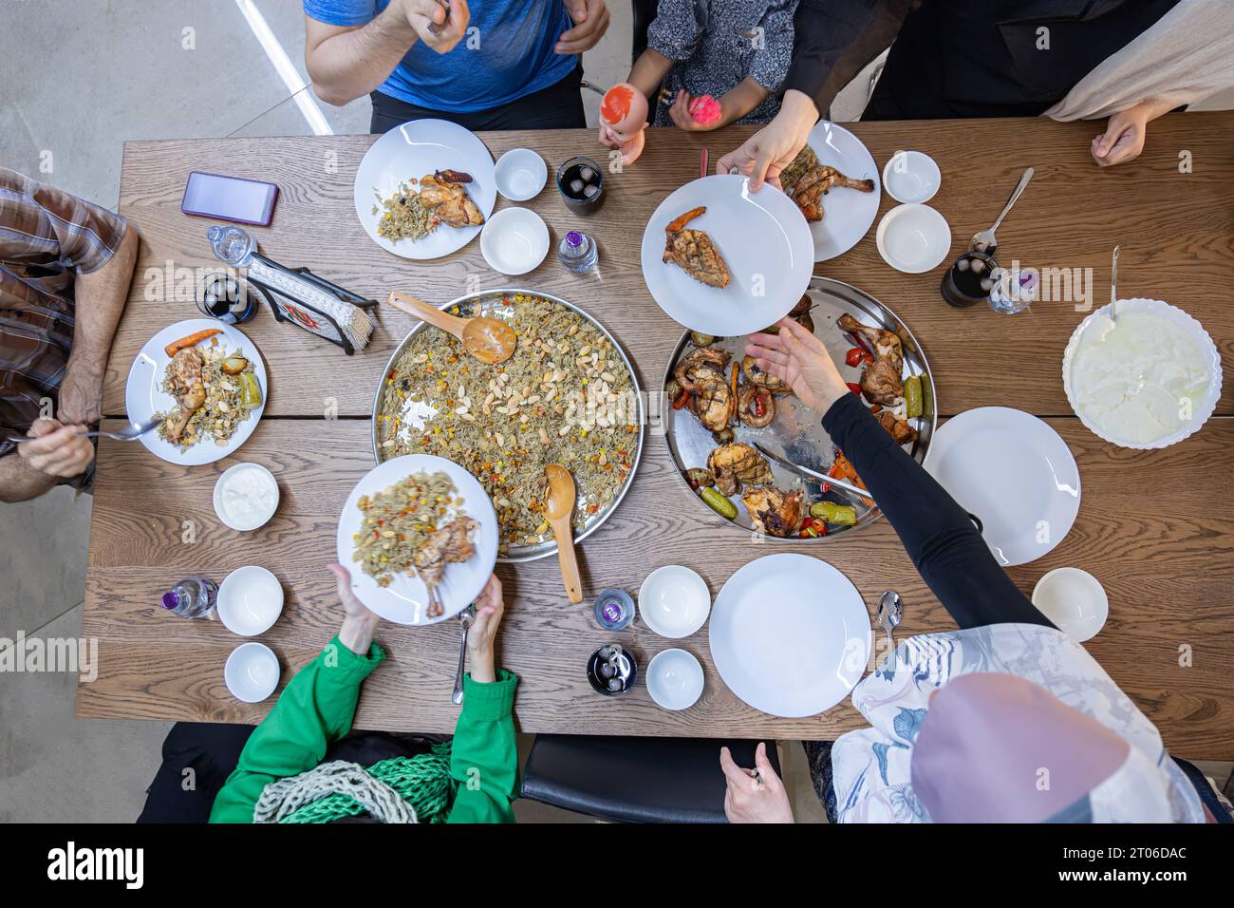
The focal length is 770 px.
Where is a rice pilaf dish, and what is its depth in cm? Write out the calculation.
Location: (517, 413)
Endpoints: (386, 383), (638, 438)
Apparent span = √((638 - 386)² + (438 - 383)²) = 258 px
True span ≈ 41.4 cm
Distance from the camera = focal length · true span / apparent span = 770 · 41.4 / 258 = 123.6 cm
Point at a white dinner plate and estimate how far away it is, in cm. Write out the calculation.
Location: (744, 250)
Endpoints: (646, 287), (809, 230)
Apparent span = √((809 - 646)² + (287 - 230)²) = 173 px
True span ≈ 27.0 cm
Distance from the camera = focal length · true span / apparent span = 770 · 27.0 / 173 = 120.2 cm
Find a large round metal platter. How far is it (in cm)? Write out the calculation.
Location: (428, 414)
Endpoints: (440, 308), (611, 513)
Apparent span = √((611 - 440)² + (513 - 308)²) = 267 px
True span ≈ 42.7 cm
Distance from the camera = focal length · true span / apparent span = 770 · 42.7 / 267 = 123.1 cm
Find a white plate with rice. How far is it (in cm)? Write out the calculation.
Location: (406, 584)
Endpoints: (406, 623), (436, 456)
Apparent span = √((436 - 406)² + (623 - 456)²) = 170 px
True span ≈ 25.1 cm
Distance from the camera = focal length · true span / apparent span = 770 · 25.1 / 170 = 113.7 cm
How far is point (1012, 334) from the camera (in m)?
1.21
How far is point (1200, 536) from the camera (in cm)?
116.1
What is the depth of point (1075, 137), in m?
1.24
